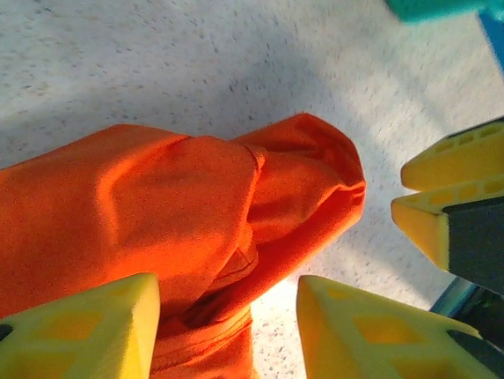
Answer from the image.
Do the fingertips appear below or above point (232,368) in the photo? above
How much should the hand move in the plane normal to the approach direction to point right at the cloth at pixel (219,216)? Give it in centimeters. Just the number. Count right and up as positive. -0.5, -4.5
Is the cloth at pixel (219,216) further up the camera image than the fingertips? yes
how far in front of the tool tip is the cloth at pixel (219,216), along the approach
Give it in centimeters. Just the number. 9.9
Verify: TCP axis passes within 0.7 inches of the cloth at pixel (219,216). no
